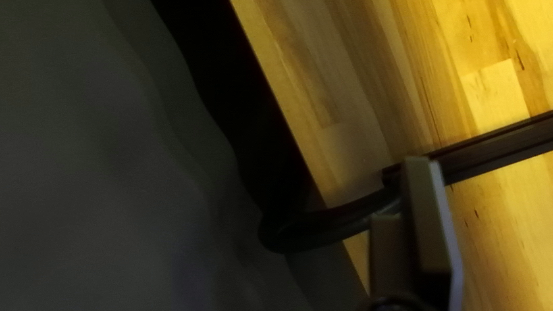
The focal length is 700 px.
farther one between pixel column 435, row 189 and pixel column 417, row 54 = Pixel column 417, row 54
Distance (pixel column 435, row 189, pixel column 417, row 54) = 13 inches
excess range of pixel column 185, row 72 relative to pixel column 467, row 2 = 6 inches
